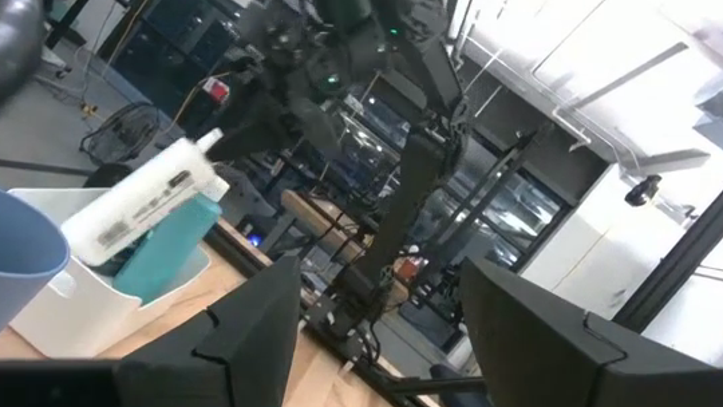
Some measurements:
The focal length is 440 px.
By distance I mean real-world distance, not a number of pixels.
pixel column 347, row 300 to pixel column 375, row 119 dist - 3.66 m.
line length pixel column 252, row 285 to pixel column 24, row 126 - 3.26 m.
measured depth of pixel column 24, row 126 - 2.58 m.
